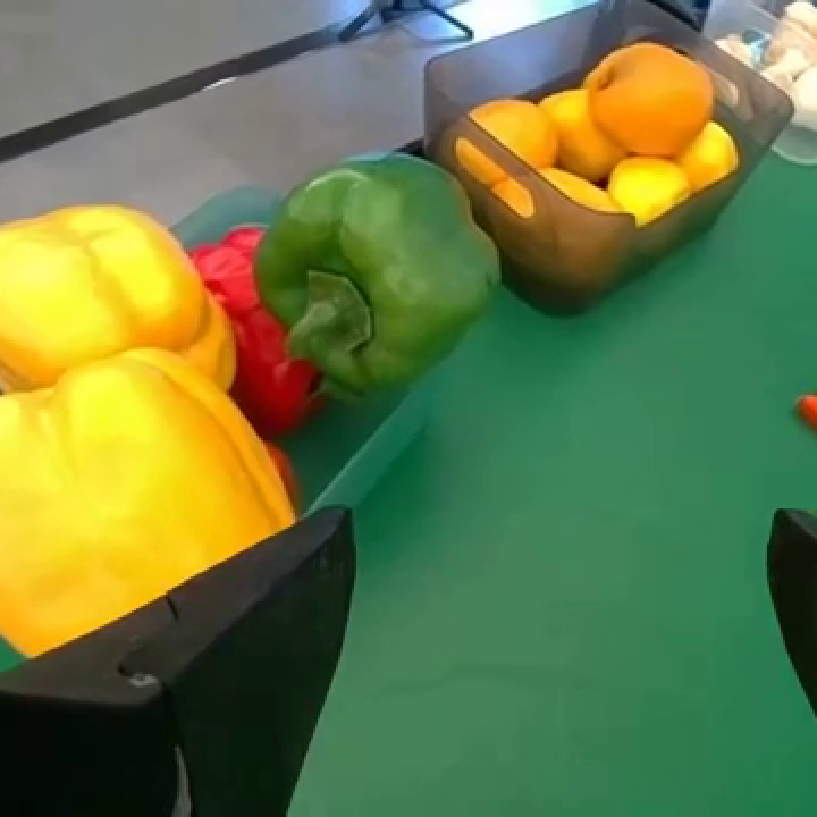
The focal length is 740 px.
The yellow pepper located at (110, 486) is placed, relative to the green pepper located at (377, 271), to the left in this shot.
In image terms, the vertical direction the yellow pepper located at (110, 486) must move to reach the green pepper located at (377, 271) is up.
